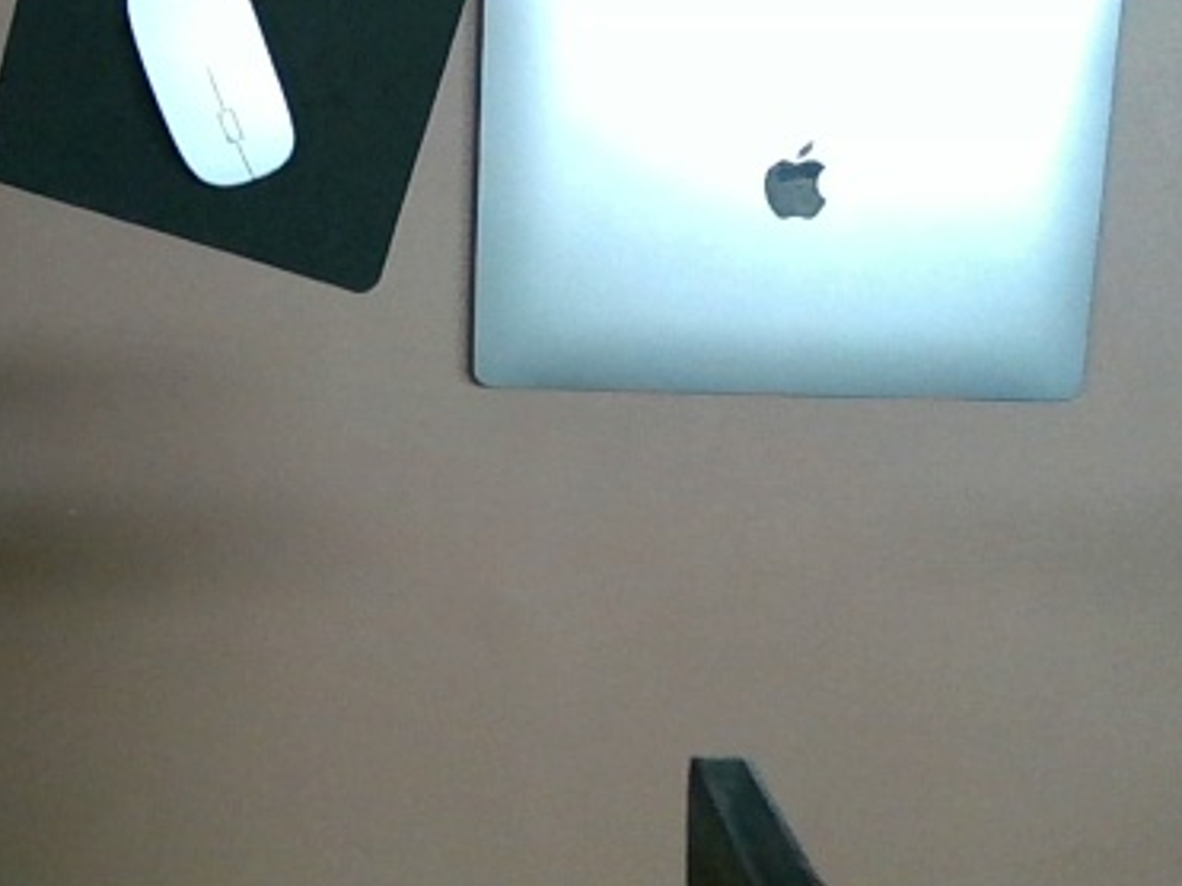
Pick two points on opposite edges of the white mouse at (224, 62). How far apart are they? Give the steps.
True size ≈ 5.7 cm
Endpoints: (151, 88), (265, 48)
Size in pixels = √((265 − 151)² + (88 − 48)²) = 121 px
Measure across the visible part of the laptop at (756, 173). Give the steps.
True size ≈ 29.9 cm
Endpoints: (478, 166), (1099, 183)
Size in pixels = √((1099 − 478)² + (183 − 166)²) = 621 px
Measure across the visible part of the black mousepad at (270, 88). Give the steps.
True size ≈ 20.5 cm
Endpoints: (16, 11), (421, 134)
Size in pixels = √((421 − 16)² + (134 − 11)²) = 423 px
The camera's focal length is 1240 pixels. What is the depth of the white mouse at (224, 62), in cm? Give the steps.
Depth = focal length × true size / size in pixels = 1240 × 5.7 / 121 = 58.4 cm
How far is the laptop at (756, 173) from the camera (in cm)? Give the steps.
Depth = focal length × true size / size in pixels = 1240 × 29.9 / 621 = 59.7 cm
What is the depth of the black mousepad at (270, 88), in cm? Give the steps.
Depth = focal length × true size / size in pixels = 1240 × 20.5 / 423 = 60.1 cm
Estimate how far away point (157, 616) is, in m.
0.639
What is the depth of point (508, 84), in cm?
59.0
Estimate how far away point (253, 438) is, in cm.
62.5
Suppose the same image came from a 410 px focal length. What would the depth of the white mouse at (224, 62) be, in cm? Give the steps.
Depth = focal length × true size / size in pixels = 410 × 5.7 / 121 = 19.3 cm
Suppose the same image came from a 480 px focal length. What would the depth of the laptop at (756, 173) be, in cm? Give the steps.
Depth = focal length × true size / size in pixels = 480 × 29.9 / 621 = 23.1 cm
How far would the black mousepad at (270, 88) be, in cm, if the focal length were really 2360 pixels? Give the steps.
Depth = focal length × true size / size in pixels = 2360 × 20.5 / 423 = 114.4 cm
